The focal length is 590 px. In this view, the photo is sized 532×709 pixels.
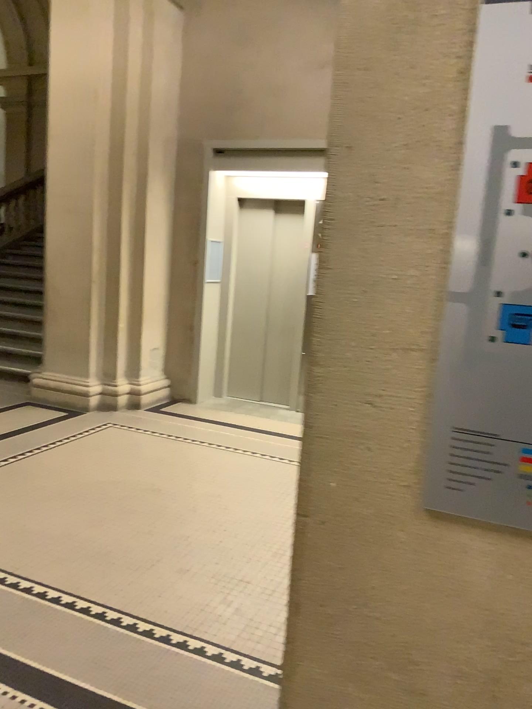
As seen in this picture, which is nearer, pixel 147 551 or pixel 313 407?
pixel 313 407

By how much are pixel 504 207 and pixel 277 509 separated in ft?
10.2

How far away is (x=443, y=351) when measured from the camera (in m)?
0.88

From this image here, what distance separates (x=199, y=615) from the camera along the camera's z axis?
2541 millimetres

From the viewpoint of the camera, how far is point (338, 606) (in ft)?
3.26

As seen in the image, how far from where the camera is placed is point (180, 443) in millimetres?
4852

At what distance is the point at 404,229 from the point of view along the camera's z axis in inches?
34.8

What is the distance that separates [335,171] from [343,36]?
199 mm

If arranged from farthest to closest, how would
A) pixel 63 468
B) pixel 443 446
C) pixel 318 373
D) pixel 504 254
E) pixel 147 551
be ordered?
pixel 63 468
pixel 147 551
pixel 318 373
pixel 443 446
pixel 504 254

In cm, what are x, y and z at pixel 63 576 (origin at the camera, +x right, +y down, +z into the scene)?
(-94, 107, 276)

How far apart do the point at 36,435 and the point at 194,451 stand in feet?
4.25

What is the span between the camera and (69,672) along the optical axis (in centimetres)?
213

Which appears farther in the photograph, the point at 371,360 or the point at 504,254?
the point at 371,360

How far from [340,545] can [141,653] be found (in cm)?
165

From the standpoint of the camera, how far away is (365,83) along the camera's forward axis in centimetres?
88

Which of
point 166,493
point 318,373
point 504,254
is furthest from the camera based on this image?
point 166,493

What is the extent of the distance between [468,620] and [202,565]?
2.24 meters

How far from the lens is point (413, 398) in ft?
2.97

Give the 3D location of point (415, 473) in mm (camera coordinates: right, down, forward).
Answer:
(234, 197, 915)

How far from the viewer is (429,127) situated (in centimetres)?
86

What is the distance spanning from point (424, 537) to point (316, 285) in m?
0.43

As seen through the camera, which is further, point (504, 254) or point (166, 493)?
point (166, 493)

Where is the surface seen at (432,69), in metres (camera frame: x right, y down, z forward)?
(0.24, -0.40, 0.84)
